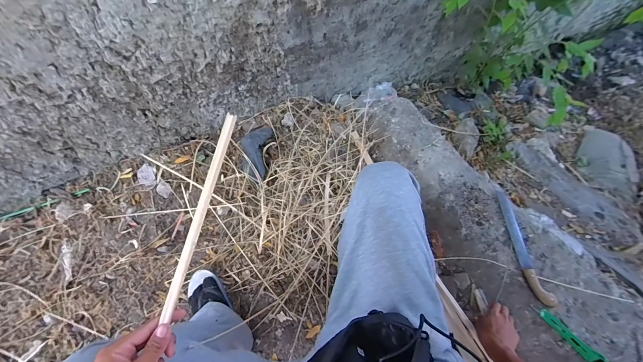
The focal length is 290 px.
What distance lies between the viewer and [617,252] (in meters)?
0.971

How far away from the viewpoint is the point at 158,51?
2.280 ft

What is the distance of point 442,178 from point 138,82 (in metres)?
0.902

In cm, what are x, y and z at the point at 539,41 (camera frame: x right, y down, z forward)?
(115.1, -73.5, 150.4)

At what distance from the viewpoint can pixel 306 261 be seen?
34.27 inches

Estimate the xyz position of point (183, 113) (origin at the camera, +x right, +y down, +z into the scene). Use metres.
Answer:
(-0.425, -0.207, 0.878)

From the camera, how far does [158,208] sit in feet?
2.922

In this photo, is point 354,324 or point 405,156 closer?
point 354,324

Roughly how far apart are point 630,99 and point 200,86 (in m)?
2.564

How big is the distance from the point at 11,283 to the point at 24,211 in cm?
20.4

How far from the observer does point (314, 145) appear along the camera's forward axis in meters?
1.007

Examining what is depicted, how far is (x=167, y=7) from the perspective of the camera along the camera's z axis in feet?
2.103

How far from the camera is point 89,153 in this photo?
84.3cm

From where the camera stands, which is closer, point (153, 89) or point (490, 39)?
point (153, 89)

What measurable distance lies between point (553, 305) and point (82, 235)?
4.291 feet

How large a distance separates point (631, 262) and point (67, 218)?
5.953 feet

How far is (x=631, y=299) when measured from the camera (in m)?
0.757

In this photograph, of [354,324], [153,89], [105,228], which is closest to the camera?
[354,324]

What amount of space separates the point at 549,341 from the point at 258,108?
107.2cm

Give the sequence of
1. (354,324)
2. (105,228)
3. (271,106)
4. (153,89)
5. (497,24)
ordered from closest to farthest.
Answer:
1. (354,324)
2. (153,89)
3. (105,228)
4. (271,106)
5. (497,24)

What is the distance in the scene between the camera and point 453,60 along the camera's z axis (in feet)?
4.700

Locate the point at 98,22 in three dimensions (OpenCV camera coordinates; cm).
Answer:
(-47.0, -33.4, 60.2)

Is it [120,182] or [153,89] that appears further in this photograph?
[120,182]
